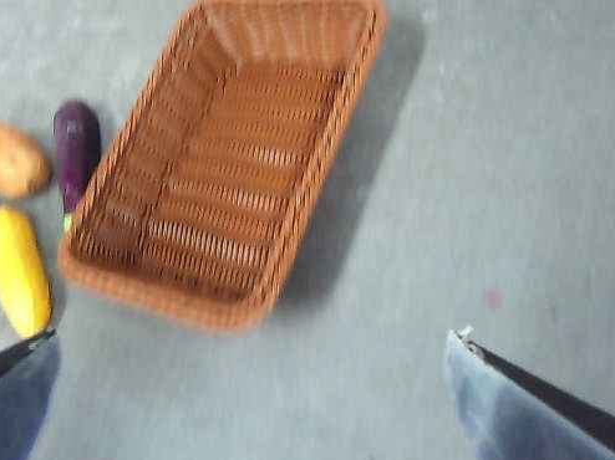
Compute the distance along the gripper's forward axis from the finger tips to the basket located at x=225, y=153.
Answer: 37.7 centimeters
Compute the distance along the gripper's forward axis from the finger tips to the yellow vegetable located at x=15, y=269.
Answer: 33.5 centimeters
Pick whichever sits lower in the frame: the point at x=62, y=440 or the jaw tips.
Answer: The point at x=62, y=440
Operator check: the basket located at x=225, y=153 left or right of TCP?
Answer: Left
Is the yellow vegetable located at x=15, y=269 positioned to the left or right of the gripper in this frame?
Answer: Left
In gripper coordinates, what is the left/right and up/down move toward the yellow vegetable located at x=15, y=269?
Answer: Left 21.9 centimeters, down 13.2 centimeters
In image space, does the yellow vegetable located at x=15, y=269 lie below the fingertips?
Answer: No
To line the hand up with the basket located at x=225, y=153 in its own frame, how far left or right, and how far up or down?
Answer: Left 3.5 centimeters, down 3.9 centimeters
